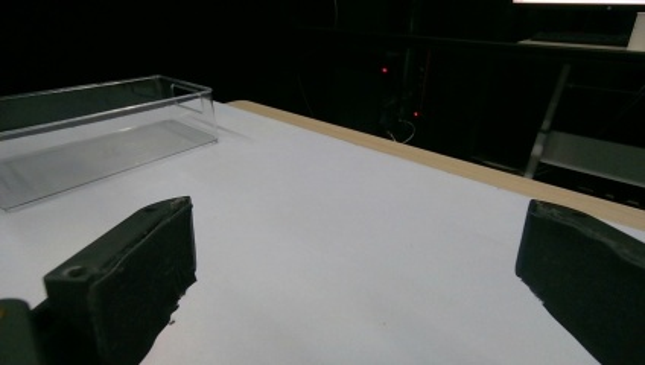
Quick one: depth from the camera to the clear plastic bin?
Estimated at 13.4 inches.
